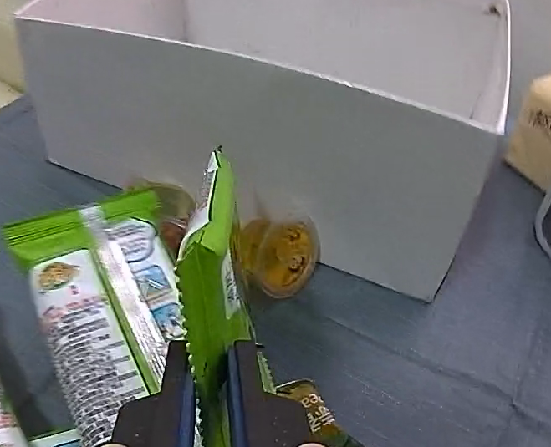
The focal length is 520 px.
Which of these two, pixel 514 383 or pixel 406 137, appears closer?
pixel 406 137

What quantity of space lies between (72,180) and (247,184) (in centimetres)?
13.9

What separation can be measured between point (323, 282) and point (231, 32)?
0.271 meters

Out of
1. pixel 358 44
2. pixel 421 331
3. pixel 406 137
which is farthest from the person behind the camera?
pixel 358 44

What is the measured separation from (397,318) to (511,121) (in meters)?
0.265

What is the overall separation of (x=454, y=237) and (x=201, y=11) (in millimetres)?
328

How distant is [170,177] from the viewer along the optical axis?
12.17 inches

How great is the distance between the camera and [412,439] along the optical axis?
0.230m

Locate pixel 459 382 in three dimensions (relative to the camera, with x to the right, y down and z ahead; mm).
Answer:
(100, 83, 253)

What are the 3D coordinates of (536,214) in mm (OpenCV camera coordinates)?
(195, -7, 349)

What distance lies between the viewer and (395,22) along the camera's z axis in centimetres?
38.5

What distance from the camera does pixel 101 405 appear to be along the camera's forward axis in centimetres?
17.7

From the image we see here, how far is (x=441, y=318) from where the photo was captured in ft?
0.925

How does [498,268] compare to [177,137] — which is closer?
[177,137]

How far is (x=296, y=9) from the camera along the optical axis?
412mm

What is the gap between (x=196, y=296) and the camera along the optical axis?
0.346 ft

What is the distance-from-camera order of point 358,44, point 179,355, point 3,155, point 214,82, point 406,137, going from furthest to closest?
point 358,44, point 3,155, point 214,82, point 406,137, point 179,355

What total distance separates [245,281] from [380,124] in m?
0.119

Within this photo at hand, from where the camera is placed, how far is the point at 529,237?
33.2 centimetres

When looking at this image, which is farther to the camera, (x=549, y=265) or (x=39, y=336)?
(x=549, y=265)

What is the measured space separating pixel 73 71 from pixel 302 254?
0.173 metres

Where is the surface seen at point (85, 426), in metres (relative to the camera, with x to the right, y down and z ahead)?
(-0.069, 0.077, 0.173)

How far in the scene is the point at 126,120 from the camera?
291 mm
